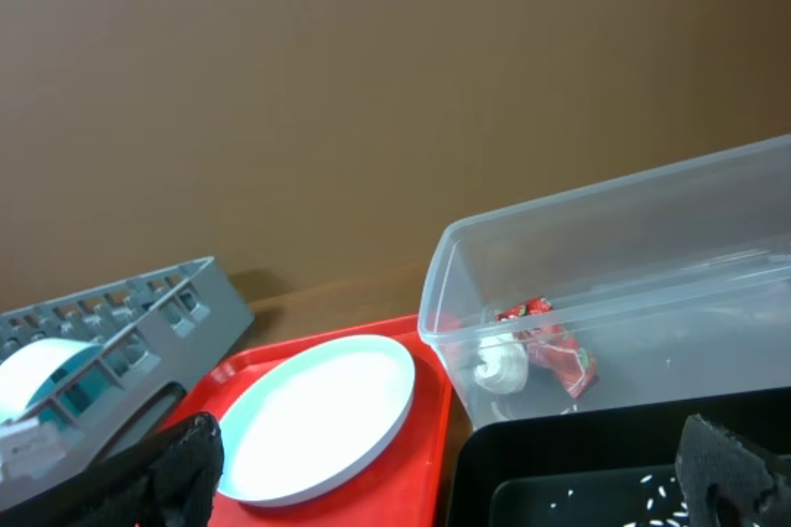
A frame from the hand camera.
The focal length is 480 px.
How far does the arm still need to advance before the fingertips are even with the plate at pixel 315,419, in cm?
24.6 cm ahead.
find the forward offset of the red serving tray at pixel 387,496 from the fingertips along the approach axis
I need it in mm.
Around 150 mm to go.
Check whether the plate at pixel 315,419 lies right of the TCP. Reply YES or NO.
NO
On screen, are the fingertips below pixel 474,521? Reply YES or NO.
NO.
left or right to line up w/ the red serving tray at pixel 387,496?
Going by the photo, left.
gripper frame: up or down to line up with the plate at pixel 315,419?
For pointing at the plate at pixel 315,419, the required vertical shift in the tool frame is down.
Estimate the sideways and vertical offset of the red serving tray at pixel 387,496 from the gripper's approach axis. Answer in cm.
Shift 4.2 cm to the left and 20.2 cm down.
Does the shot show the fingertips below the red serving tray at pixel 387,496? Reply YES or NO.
NO.
